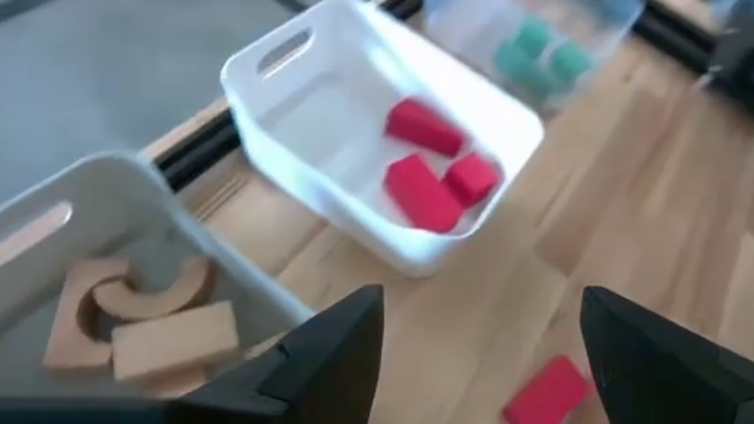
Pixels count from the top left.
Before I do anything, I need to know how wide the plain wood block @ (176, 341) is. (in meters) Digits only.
0.032
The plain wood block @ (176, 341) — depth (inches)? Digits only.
10.4
